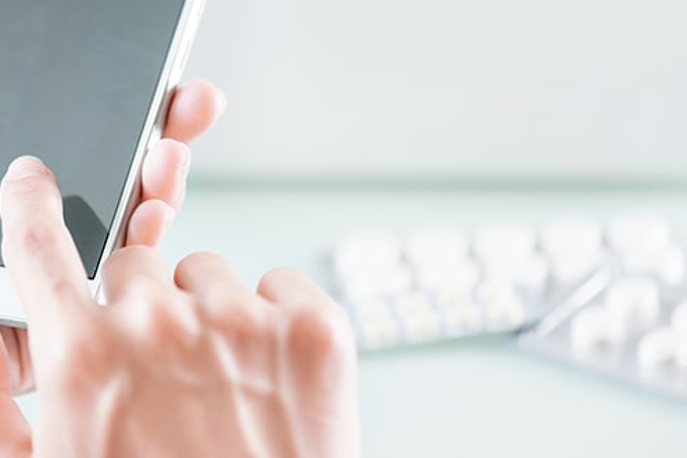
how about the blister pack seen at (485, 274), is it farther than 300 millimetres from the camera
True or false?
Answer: true
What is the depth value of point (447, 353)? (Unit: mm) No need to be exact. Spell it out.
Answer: four hundred fifty-four millimetres
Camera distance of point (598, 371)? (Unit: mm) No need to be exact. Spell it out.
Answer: four hundred thirty-eight millimetres
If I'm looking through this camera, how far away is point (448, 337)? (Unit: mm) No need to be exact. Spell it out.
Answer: four hundred fifty-five millimetres
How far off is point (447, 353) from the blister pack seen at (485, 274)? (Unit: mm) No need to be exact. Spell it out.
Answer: forty-two millimetres
